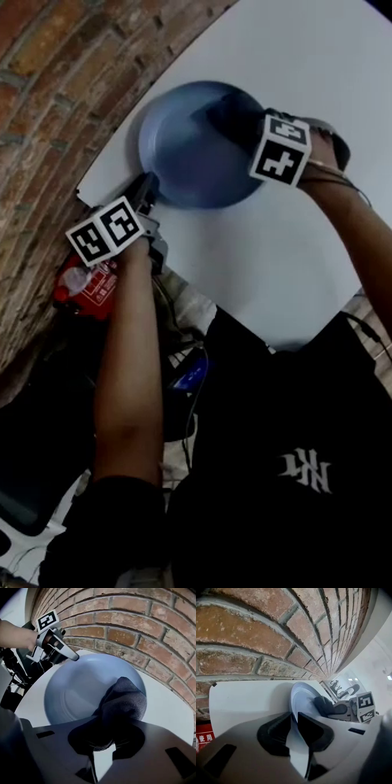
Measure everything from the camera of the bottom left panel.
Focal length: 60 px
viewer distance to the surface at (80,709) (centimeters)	14.2
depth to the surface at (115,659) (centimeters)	18.5
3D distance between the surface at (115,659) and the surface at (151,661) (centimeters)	13.3
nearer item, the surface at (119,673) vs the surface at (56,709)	surface at (56,709)
